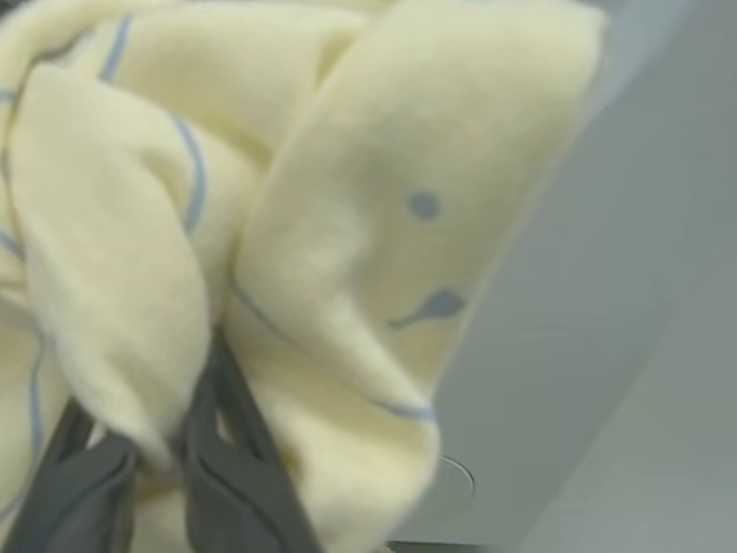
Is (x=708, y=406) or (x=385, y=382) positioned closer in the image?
(x=385, y=382)

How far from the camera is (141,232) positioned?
83 mm

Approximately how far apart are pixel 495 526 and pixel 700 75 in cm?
33.2

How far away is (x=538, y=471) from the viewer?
495 millimetres

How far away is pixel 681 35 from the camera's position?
0.979ft

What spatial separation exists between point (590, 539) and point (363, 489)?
56.2 centimetres

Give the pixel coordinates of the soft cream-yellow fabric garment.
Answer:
[163, 219]

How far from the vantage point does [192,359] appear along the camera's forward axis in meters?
0.088

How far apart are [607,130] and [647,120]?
0.047ft

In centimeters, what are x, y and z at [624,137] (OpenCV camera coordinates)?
(9.6, -5.5, 32.6)

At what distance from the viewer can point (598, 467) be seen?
65.8 centimetres

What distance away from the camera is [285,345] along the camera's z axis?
0.096m

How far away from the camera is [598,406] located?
1.490 feet

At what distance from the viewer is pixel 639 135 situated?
0.327m

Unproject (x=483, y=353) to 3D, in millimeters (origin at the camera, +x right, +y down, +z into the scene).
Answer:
(55, 38, 410)
